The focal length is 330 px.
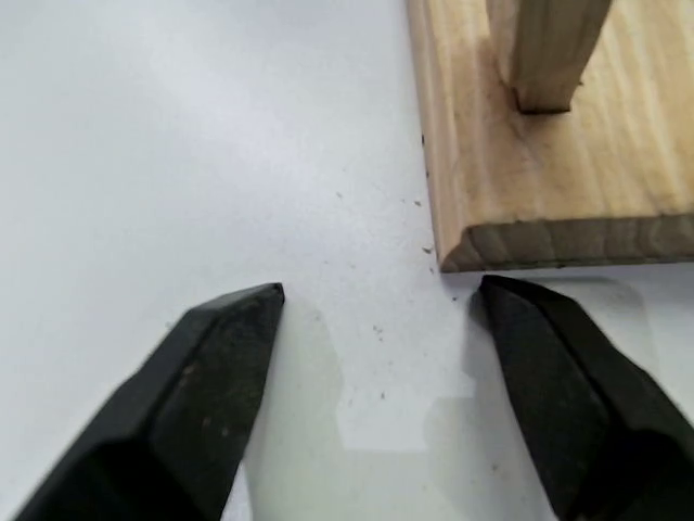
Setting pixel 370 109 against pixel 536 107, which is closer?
pixel 536 107

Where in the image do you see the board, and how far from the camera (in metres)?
(564, 194), 0.074 metres

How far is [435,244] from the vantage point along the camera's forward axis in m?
0.10

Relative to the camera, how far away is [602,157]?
0.246ft

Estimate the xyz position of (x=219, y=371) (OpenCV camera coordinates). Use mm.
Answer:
(-28, 19, 66)

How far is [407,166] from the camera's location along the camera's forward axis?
0.11 metres

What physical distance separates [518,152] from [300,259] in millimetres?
67

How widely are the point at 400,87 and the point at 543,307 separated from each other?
0.10 metres

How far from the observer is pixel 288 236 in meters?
0.11

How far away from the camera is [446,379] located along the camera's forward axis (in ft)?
0.30

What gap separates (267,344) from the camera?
0.08m

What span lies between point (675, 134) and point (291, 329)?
109 mm

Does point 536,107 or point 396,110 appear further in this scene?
point 396,110

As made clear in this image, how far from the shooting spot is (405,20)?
0.13 meters

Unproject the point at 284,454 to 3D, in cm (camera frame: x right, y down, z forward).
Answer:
(-2.0, 4.7, 8.8)

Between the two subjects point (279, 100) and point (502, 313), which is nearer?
point (502, 313)

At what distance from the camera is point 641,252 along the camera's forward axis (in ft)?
0.29

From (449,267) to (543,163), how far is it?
0.112 feet
